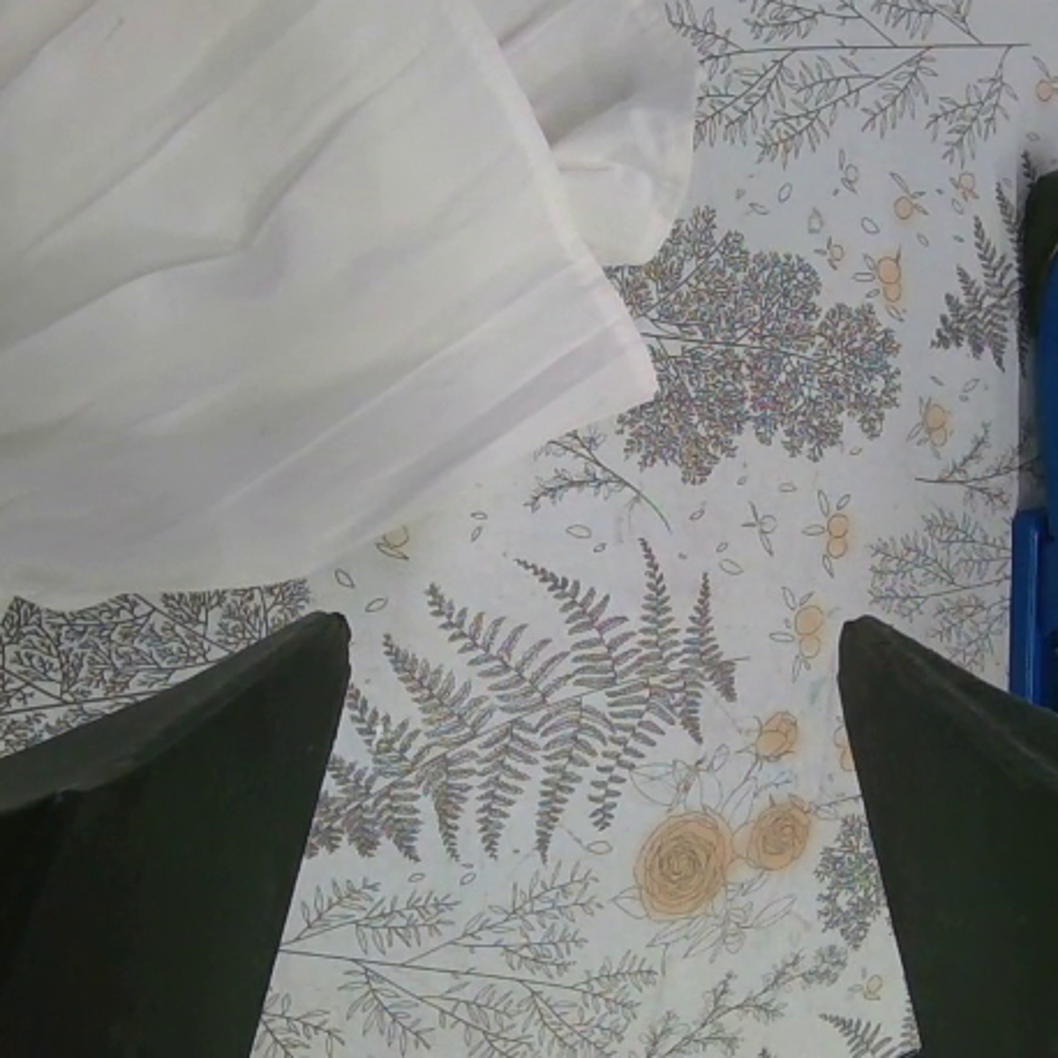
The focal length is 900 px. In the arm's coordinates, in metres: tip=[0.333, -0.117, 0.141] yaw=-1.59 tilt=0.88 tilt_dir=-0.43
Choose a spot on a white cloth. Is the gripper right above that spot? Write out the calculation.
White cloth: pixel (232, 271)
Going straight down, the gripper lands at: (403, 542)
Error right in the picture ≈ -0.046 m
Error up in the picture ≈ 0.070 m
Picture right, in the arm's axes = (cos(yaw), sin(yaw)) = (cos(-1.59), sin(-1.59)) = (-0.019, -1.000)
Picture up, in the arm's axes = (-sin(yaw), cos(yaw)) = (1.000, -0.019)
Move = error right · picture right + error up · picture up = -0.046 · (-0.019, -1.000) + 0.070 · (1.000, -0.019) = (0.071, 0.045) m
Target = tip + move = (0.333, -0.117) + (0.071, 0.045) = (0.404, -0.072) m
Distance to move = √(0.071² + 0.045²) = 0.084 m
Lined up (within 0.02 m)? 0.084 ≥ 0.02, so no
